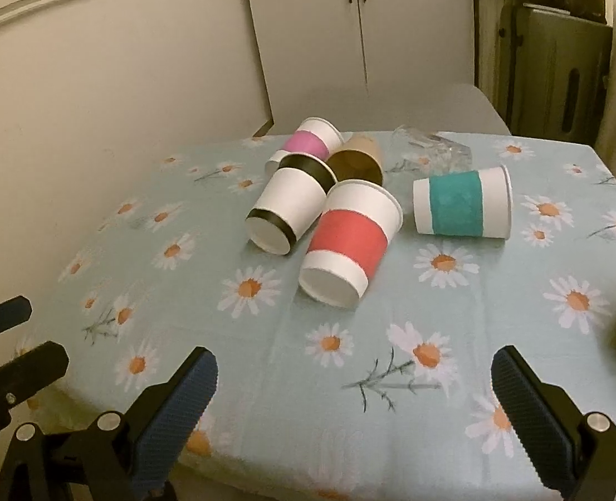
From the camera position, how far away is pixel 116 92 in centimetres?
78.8

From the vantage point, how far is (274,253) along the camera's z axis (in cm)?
35.4

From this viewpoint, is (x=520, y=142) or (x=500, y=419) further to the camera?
(x=520, y=142)

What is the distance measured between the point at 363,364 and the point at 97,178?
86.0 centimetres

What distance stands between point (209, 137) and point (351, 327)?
120.1 cm

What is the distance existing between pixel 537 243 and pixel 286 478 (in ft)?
1.027

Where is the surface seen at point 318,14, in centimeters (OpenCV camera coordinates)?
(1.4, -106.2, 127.9)

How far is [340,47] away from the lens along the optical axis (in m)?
1.366

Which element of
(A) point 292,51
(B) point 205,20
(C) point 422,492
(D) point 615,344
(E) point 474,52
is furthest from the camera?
(A) point 292,51

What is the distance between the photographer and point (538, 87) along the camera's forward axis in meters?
0.806

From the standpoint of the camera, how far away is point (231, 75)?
134.2cm

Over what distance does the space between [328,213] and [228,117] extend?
1267 mm

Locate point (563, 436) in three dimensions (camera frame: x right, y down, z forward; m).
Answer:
(0.057, 0.043, 0.053)

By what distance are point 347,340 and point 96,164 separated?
0.844 meters

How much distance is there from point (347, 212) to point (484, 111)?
1.946 ft

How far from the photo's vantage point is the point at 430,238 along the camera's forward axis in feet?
1.076

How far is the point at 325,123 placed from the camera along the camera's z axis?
42.9 cm

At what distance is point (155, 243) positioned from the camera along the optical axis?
41.9 cm

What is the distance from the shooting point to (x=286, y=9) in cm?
129.0

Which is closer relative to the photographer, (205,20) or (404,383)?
(404,383)

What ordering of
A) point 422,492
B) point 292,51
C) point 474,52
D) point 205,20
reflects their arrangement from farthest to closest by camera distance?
point 292,51 → point 474,52 → point 205,20 → point 422,492

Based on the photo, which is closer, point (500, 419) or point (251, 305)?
point (500, 419)

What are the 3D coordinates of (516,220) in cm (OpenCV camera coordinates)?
(22.4, -3.4, 32.0)
